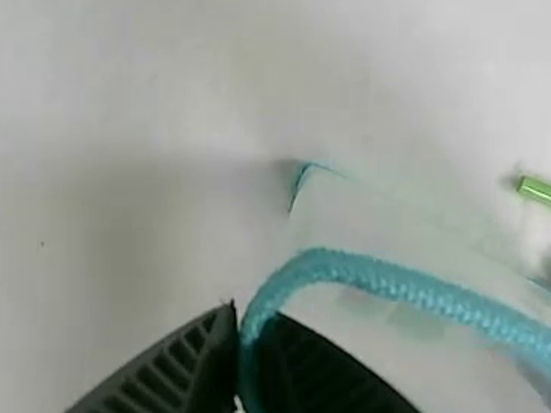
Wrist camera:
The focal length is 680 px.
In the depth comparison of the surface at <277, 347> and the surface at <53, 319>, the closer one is the surface at <277, 347>.
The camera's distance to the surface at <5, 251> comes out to thirty centimetres.
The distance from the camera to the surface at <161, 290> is thirty centimetres.
